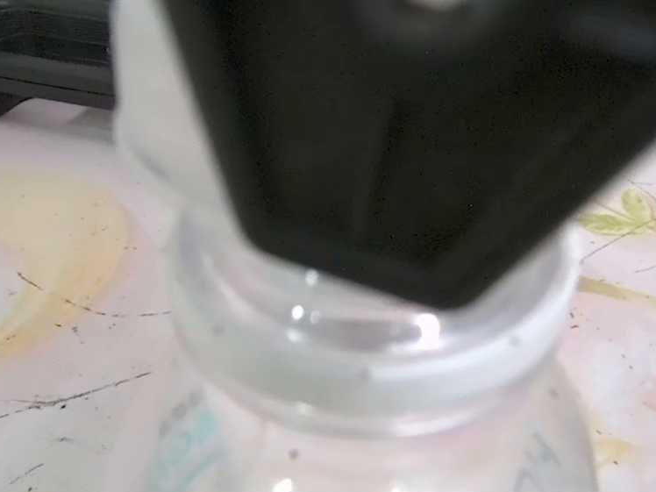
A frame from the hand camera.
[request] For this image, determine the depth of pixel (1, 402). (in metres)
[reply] 0.235 metres
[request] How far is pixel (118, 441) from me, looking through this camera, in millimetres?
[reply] 221 millimetres
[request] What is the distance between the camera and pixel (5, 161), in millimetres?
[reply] 368 millimetres
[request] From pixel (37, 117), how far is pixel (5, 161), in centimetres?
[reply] 5.1 centimetres
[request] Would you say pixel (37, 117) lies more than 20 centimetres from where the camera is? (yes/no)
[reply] yes
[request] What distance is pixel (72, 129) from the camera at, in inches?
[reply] 15.6 inches
